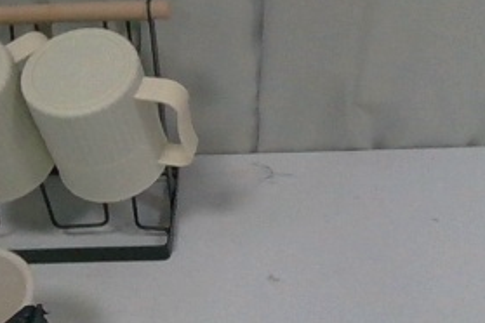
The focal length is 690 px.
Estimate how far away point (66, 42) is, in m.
0.439
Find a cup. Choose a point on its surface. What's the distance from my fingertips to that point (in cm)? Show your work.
Where the fingertips would meet: at (296, 309), depth ≈ 10.0 cm
Cup: at (89, 92), depth ≈ 41.7 cm
Ahead = object depth − fingertip depth = 41.7 − 10.0 = 31.7 cm
Right of the fingertips ≈ -10.0 cm
Down from the fingertips ≈ -6.0 cm
Distance = √(ahead² + right² + down²) = √(31.7² + (-10.0)² + (-6.0)²) = 33.8 cm
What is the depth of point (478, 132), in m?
0.631
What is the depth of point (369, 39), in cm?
56.2
